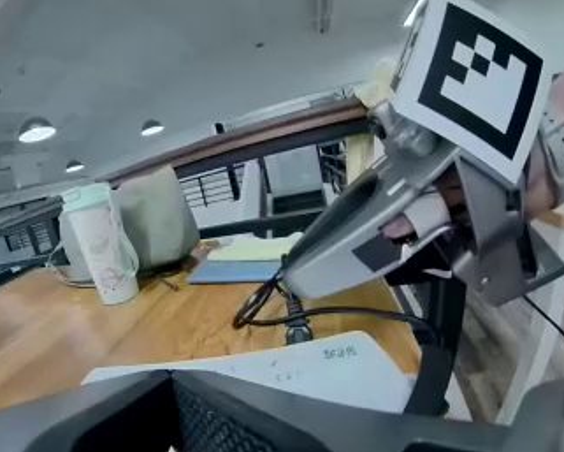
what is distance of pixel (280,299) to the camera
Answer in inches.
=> From where the picture was taken, pixel (280,299) is about 12.3 inches away.
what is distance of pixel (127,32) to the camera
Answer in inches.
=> From where the picture was taken, pixel (127,32) is about 108.2 inches away.
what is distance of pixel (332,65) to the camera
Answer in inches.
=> From where the picture was taken, pixel (332,65) is about 198.4 inches away.
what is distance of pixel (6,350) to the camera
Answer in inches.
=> From where the picture was taken, pixel (6,350) is about 8.1 inches away.
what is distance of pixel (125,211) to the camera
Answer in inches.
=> From where the picture was taken, pixel (125,211) is about 16.7 inches away.
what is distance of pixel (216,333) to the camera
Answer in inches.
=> From where the picture was taken, pixel (216,333) is about 10.2 inches away.
